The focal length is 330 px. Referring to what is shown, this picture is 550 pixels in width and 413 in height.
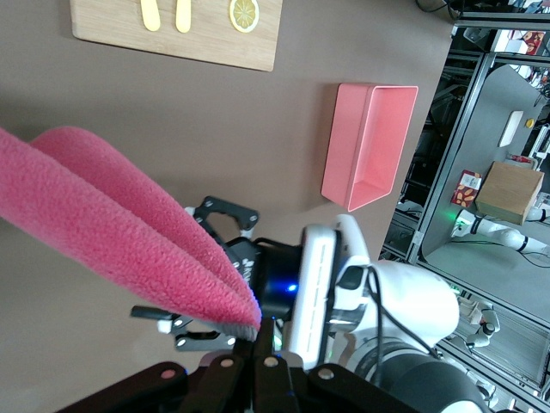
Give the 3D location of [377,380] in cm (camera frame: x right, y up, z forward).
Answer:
(9.9, -16.8, 32.7)

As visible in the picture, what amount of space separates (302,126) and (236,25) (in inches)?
11.88

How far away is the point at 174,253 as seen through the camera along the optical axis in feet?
0.50

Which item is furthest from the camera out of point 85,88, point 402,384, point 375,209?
point 375,209

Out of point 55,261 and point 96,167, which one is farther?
point 55,261

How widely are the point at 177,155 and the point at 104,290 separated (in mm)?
271

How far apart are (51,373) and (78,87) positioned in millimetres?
483

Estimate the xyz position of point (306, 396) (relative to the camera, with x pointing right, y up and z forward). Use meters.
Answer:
(0.009, -0.060, 0.108)

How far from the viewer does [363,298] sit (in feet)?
1.19

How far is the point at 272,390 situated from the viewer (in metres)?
0.10

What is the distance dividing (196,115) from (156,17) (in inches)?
6.46

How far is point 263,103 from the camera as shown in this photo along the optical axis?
0.70m

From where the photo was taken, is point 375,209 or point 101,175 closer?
point 101,175

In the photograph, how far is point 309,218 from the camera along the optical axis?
3.289 ft

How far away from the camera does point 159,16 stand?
0.47 meters

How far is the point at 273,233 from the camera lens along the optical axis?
2.942 feet

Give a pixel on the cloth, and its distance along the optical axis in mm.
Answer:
(113,219), 144 mm

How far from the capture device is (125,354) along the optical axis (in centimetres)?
67.6
